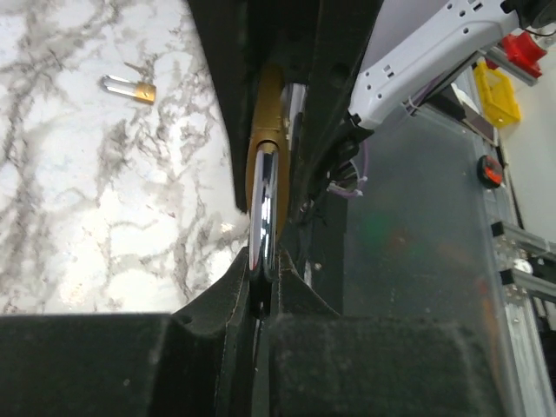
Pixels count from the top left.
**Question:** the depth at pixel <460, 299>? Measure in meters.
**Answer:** roughly 0.618 m

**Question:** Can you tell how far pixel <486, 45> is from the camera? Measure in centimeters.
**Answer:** roughly 37.1 cm

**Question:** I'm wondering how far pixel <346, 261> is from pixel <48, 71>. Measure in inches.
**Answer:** roughly 19.7 in

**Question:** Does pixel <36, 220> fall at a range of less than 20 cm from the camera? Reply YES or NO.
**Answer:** NO

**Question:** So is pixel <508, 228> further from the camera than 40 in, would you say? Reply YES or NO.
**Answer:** NO

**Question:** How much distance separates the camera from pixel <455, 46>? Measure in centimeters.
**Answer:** roughly 37.0 cm

